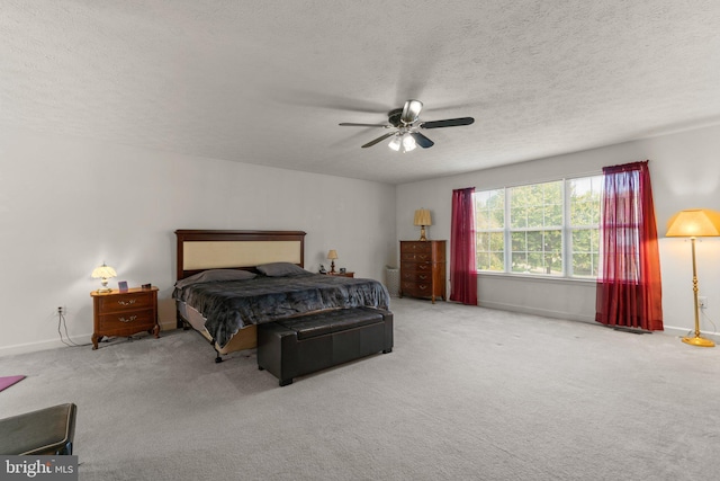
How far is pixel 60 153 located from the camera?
401 cm

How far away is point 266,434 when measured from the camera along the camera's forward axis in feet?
6.93

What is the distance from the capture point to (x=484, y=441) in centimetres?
203

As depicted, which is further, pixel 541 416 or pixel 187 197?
pixel 187 197

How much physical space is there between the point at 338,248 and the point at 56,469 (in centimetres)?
555

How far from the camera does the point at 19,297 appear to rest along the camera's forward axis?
149 inches

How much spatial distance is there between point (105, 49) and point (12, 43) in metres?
0.56

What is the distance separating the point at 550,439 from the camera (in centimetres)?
203

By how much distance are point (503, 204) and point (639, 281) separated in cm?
231

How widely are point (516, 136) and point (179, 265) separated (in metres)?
4.98

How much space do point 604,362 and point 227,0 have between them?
4351 millimetres

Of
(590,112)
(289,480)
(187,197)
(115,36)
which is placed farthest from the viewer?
(187,197)

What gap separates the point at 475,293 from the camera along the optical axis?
20.3ft

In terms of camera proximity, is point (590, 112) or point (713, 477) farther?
point (590, 112)

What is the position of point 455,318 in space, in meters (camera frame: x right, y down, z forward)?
(1.52, 1.24, 5.23)

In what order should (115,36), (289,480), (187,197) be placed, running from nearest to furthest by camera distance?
1. (289,480)
2. (115,36)
3. (187,197)

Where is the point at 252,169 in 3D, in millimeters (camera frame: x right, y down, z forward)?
(-1839, -1213, 5598)

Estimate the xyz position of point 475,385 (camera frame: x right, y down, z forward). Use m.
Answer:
(0.98, 1.24, 2.79)

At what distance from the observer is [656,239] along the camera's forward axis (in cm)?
427

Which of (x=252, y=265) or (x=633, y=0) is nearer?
(x=633, y=0)

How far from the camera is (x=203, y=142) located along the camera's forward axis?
14.3 ft

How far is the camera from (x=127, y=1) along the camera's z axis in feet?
5.94

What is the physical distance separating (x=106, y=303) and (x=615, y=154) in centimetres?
691
